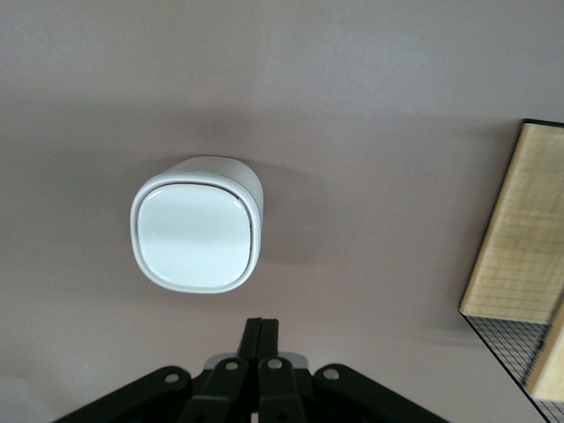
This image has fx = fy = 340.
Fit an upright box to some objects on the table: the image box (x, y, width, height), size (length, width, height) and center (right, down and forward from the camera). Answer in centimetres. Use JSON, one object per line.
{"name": "white plastic container", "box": [130, 156, 133, 137], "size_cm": [12.9, 12.8, 14.1], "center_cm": [-8.7, 0.2, 41.0]}

